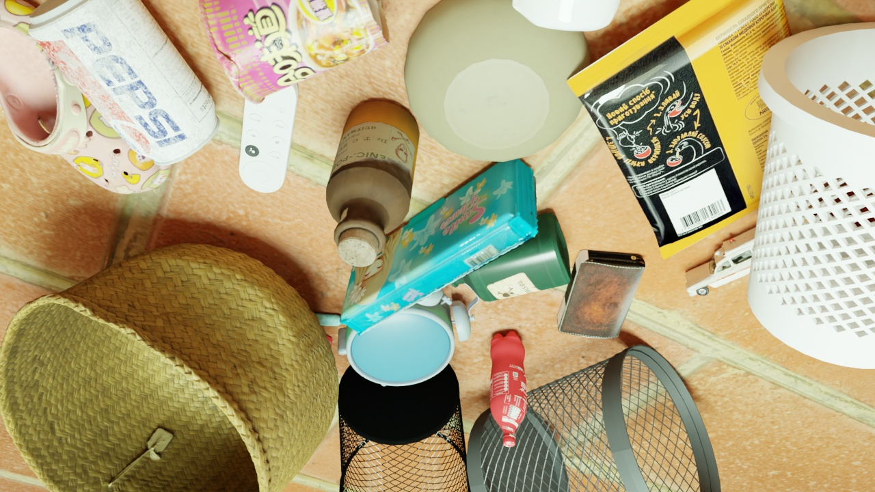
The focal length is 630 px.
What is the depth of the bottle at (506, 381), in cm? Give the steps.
Edges: (511, 329), (510, 447)
Real size ≈ 13.5 cm
Size in the image = √((511 − 510)² + (447 − 329)²) = 118 px
Depth = focal length × real size / size in the image = 630 × 13.5 / 118 = 72.1 cm
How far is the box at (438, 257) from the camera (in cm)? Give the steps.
Edges: (343, 303), (535, 188)
Real size ≈ 21.5 cm
Size in the image = √((535 − 343)² + (303 − 188)²) = 224 px
Depth = focal length × real size / size in the image = 630 × 21.5 / 224 = 60.5 cm
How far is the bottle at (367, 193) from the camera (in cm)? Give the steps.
Edges: (381, 99), (357, 267)
Real size ≈ 13.8 cm
Size in the image = √((381 − 357)² + (267 − 99)²) = 170 px
Depth = focal length × real size / size in the image = 630 × 13.8 / 170 = 51.1 cm
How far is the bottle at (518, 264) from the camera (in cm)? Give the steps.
Edges: (456, 286), (548, 211)
Real size ≈ 11.9 cm
Size in the image = √((548 − 456)² + (286 − 211)²) = 119 px
Depth = focal length × real size / size in the image = 630 × 11.9 / 119 = 63.0 cm
